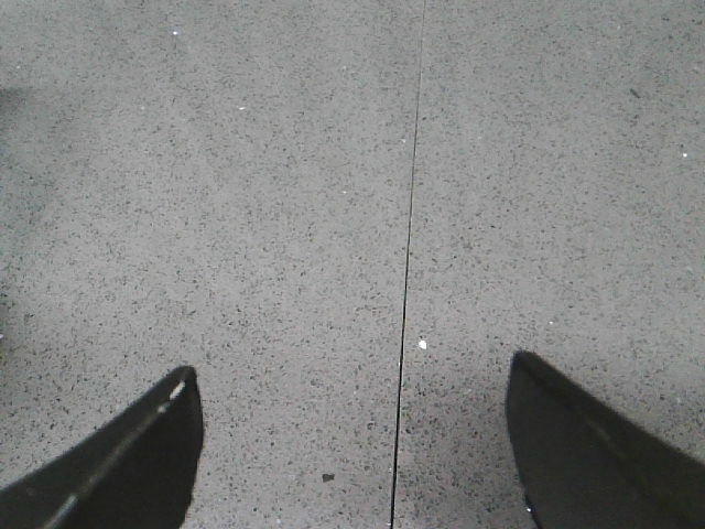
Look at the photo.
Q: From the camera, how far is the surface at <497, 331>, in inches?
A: 14.1 in.
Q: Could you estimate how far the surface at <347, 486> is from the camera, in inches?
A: 12.9 in.
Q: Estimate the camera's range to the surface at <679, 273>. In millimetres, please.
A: 357 mm.
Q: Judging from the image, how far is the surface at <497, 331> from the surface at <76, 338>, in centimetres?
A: 29.9 cm.
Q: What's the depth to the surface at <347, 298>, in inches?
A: 15.1 in.
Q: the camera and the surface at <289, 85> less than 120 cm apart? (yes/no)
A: Yes.
